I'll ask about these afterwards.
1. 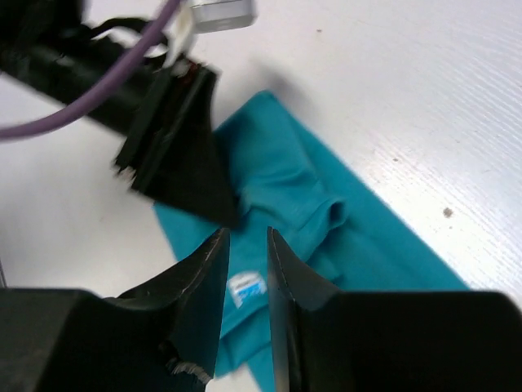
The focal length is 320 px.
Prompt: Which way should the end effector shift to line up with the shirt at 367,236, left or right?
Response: Confirmed: right.

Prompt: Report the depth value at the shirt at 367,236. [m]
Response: 0.246 m from the camera.

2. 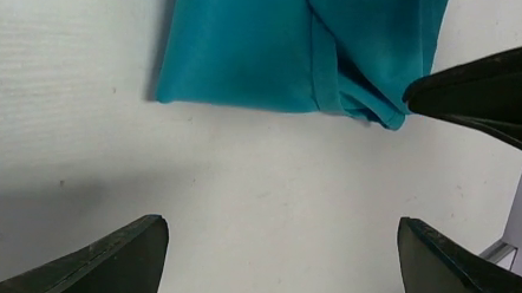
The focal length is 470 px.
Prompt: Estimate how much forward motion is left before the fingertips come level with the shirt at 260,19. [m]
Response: I'd say 0.112 m.

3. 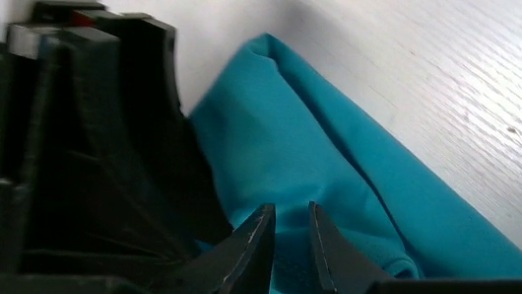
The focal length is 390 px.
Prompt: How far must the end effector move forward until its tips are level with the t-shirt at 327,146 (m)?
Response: Approx. 0.034 m.

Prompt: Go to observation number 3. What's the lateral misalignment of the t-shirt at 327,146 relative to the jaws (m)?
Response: 0.015 m right or so.

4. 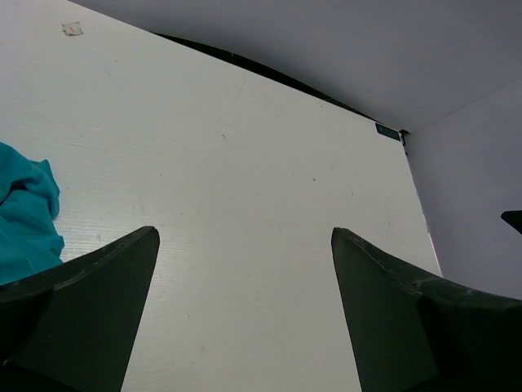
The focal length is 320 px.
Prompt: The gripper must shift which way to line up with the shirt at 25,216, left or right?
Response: The answer is left.

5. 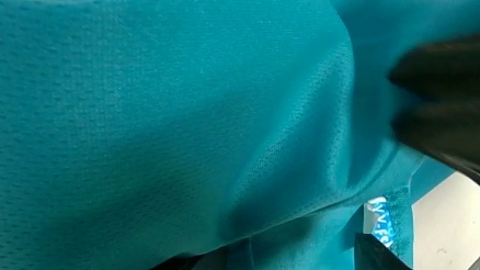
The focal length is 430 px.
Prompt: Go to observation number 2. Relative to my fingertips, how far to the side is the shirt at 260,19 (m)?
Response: 0.013 m left, roughly.

